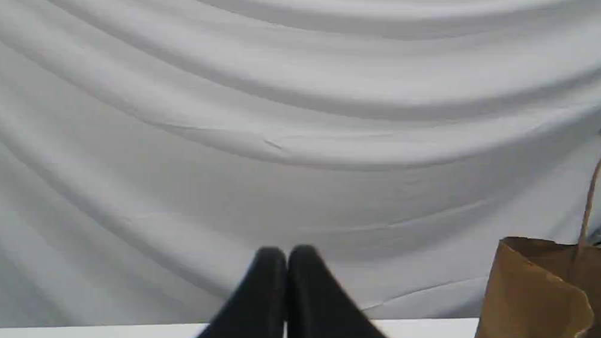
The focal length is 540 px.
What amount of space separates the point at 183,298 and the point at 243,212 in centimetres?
25.7

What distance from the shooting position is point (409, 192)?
4.213ft

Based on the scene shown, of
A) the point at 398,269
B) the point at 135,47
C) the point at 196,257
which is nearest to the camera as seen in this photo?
the point at 135,47

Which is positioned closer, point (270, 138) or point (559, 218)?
point (270, 138)

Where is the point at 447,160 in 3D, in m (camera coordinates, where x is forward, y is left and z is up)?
(1.255, -0.336, 0.019)

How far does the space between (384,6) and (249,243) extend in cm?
59.3

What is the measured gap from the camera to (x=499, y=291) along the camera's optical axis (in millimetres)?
426

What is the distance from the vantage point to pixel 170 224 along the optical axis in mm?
1180

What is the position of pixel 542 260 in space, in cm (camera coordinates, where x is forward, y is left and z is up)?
(44.3, -19.2, -7.2)

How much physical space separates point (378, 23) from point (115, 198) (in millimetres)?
657

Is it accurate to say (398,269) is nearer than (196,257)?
No

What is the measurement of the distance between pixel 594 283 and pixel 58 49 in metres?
0.95

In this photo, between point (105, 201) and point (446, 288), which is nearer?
point (105, 201)

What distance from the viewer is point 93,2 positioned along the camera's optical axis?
1.00 m

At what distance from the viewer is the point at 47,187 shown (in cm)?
110.4

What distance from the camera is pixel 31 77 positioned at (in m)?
1.02

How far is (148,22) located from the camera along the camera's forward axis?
3.376ft

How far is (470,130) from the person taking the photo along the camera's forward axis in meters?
1.24

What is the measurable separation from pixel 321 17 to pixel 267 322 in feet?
3.45

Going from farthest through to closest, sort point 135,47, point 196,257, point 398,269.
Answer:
point 398,269 > point 196,257 > point 135,47

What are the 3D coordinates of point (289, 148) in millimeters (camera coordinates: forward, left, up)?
(1163, 24, 43)

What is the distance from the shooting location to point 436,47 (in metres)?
1.16

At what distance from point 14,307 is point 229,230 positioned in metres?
0.49
